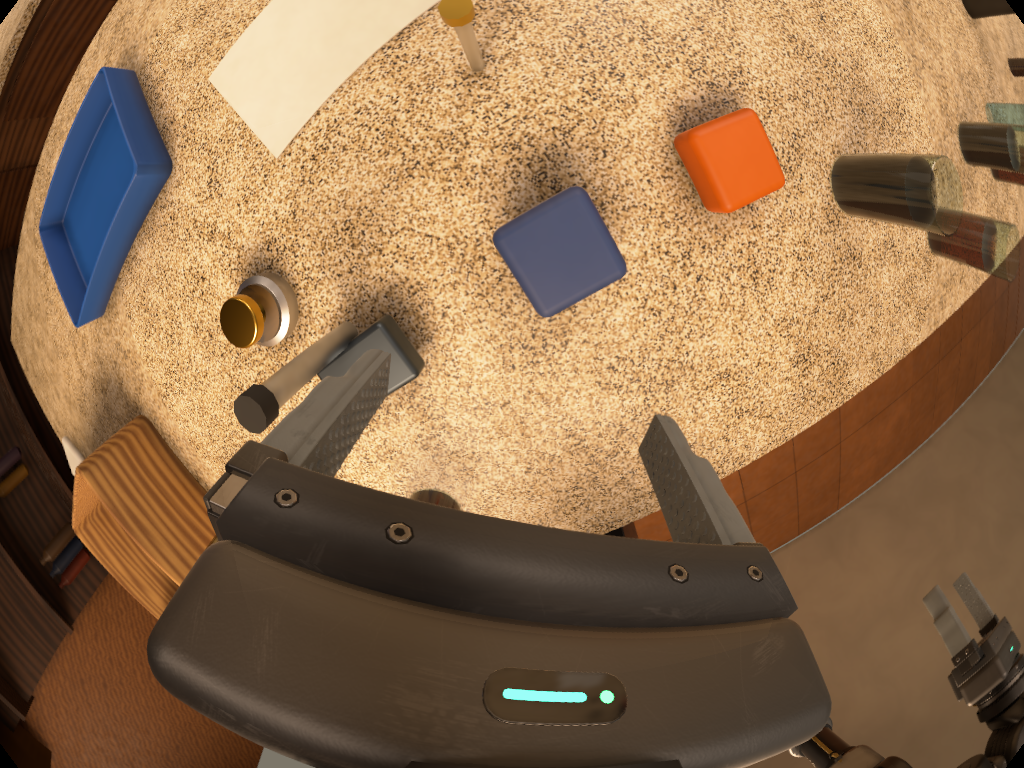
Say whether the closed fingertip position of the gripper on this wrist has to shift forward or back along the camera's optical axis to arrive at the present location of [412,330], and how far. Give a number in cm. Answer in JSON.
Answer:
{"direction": "forward", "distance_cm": 30.3}

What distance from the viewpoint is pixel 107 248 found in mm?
328

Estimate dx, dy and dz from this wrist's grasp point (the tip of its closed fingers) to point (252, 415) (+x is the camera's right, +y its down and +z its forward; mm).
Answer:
(-208, 16, 95)

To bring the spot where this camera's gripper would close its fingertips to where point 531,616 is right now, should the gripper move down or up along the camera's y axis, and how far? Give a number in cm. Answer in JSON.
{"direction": "down", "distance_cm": 2.6}

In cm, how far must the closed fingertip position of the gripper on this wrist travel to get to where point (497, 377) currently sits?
32.8

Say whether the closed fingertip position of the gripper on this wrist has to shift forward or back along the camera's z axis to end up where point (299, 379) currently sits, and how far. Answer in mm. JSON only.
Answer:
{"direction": "forward", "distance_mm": 151}

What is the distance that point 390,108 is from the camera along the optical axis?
1.100 feet

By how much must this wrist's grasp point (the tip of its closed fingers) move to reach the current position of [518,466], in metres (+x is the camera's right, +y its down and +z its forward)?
(0.005, 0.112, 0.388)

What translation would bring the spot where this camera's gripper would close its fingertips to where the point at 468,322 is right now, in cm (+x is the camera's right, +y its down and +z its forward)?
(-5.7, -8.3, 29.6)

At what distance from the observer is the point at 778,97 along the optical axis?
0.959ft

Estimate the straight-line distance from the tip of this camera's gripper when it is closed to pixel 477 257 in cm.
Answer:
30.6

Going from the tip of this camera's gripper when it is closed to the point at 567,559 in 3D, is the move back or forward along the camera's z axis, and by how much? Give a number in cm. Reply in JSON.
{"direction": "back", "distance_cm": 9.4}

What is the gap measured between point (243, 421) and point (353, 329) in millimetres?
194

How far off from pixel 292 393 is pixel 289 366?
0.026 metres

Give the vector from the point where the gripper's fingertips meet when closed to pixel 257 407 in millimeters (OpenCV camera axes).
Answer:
(-199, 10, 91)

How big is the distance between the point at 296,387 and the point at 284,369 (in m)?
0.020

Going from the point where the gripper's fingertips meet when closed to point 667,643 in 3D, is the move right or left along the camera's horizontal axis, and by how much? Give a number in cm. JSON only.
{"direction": "right", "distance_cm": 2.0}

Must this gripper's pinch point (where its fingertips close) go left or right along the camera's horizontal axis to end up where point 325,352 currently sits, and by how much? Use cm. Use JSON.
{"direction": "left", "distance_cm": 19.5}

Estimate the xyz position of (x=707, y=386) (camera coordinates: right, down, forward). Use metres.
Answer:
(0.270, 0.003, 0.473)

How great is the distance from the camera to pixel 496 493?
56.6 cm
